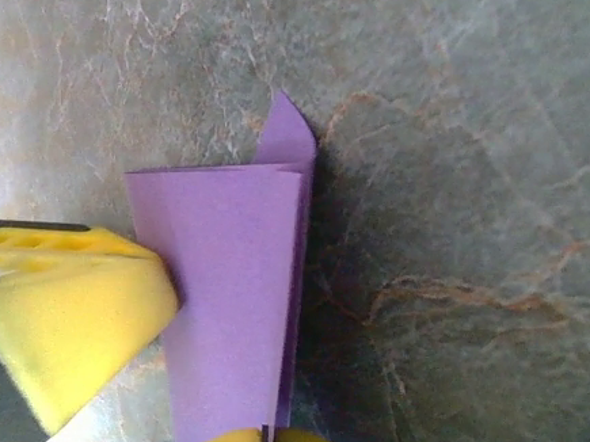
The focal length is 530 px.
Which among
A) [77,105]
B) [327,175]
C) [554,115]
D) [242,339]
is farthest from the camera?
[77,105]

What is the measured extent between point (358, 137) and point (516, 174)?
2.3cm

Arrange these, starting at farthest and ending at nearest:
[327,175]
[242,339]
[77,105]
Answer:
[77,105] → [242,339] → [327,175]

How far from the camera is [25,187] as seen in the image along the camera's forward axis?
0.238m

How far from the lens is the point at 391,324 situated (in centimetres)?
7.8

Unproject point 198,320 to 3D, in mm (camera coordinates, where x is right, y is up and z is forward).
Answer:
(-22, -23, 120)

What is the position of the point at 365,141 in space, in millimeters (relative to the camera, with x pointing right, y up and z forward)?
(9, 11, 73)

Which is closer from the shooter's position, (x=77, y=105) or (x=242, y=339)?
(x=242, y=339)

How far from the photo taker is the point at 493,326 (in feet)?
0.211

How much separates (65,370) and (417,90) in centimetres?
8.8

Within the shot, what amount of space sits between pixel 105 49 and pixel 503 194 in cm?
10.7

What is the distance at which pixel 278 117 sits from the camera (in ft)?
0.281

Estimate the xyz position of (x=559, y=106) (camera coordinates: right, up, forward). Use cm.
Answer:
(2.5, 1.1, 5.3)

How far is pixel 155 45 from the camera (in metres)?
0.111

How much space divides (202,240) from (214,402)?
4.2cm

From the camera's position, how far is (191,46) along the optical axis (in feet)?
0.330

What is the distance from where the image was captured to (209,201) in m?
0.102

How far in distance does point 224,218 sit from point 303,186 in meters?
0.025

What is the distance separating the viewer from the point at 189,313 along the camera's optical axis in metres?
0.123

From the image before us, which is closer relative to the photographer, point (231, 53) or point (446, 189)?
point (446, 189)

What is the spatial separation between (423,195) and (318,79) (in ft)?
0.077

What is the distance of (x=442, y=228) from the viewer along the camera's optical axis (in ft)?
0.219

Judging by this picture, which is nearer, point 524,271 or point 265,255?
point 524,271
